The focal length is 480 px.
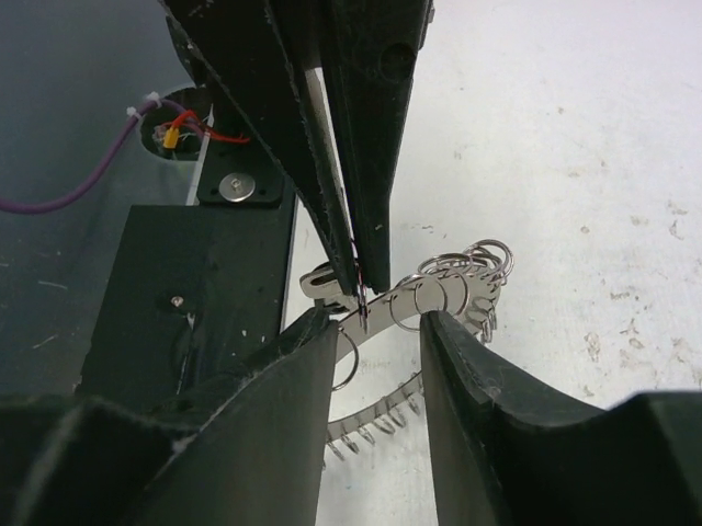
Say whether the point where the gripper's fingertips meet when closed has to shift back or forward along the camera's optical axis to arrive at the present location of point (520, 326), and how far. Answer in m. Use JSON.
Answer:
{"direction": "forward", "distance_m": 0.195}

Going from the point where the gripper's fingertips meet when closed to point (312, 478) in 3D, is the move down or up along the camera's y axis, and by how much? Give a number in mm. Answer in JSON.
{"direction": "down", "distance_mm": 29}

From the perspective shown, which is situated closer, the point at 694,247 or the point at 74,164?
the point at 694,247

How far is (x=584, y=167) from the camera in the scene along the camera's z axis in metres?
0.412

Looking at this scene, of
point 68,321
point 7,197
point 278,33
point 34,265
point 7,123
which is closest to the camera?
point 278,33

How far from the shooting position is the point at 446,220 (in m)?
0.391

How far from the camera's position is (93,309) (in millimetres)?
366

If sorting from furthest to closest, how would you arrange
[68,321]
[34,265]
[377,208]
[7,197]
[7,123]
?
1. [7,123]
2. [7,197]
3. [34,265]
4. [68,321]
5. [377,208]

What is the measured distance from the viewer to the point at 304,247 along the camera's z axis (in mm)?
386

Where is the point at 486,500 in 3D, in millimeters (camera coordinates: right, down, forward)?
(18, 31, 61)

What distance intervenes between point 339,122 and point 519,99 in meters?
0.399

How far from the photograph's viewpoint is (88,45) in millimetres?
512

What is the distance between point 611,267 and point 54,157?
486 mm

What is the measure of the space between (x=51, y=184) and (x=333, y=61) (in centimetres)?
40.9

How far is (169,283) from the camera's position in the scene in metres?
0.371

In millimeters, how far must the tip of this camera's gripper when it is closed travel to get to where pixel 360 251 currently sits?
22

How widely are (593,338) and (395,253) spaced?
0.529ft

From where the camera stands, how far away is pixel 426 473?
0.301 m

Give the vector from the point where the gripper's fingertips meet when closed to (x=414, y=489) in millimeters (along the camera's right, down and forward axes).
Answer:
(32, 125, 147)

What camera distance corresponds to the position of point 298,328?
0.124 metres

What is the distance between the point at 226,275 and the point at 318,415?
0.277m

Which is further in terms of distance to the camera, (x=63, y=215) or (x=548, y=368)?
(x=63, y=215)

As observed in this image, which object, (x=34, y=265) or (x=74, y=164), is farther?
(x=74, y=164)

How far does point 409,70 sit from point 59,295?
0.361 meters

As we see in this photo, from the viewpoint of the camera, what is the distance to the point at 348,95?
0.109 metres

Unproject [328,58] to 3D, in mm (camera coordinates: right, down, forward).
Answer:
(-5, -46, 106)

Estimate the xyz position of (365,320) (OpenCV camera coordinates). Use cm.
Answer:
(0.5, 2.0, 16.6)
